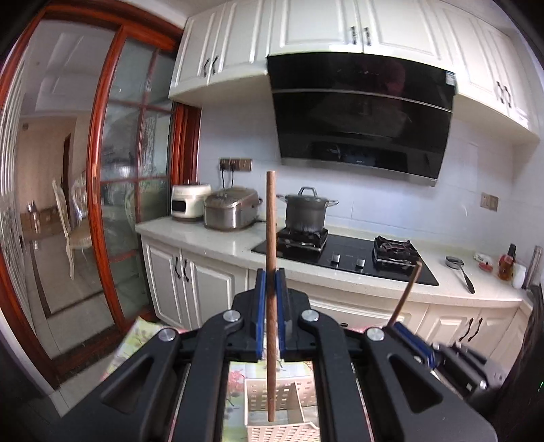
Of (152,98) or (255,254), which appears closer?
(255,254)

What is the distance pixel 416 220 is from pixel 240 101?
4.526 ft

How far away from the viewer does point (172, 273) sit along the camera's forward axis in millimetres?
1050

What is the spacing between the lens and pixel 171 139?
54.40 inches

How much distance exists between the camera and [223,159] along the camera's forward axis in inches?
56.67

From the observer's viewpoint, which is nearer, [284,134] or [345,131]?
[345,131]

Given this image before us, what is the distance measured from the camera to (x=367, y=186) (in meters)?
1.118

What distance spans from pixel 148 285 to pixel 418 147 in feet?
6.548

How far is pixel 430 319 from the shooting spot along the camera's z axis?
22.75 inches

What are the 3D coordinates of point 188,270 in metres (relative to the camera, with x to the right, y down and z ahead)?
(-0.415, 0.237, 0.986)

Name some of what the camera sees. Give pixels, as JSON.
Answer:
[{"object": "stove", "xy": [343, 253]}, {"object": "basket", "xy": [282, 430]}, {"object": "upright wooden stick", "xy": [271, 221]}]

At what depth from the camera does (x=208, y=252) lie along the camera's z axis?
880 millimetres

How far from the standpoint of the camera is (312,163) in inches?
46.81

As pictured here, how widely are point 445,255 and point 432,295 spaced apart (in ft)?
1.798

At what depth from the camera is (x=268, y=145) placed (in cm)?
129.4

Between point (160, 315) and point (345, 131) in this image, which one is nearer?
point (345, 131)

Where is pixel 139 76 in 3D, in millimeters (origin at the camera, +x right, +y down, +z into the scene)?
(-889, -1000, 945)

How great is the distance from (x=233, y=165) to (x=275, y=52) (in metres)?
0.821
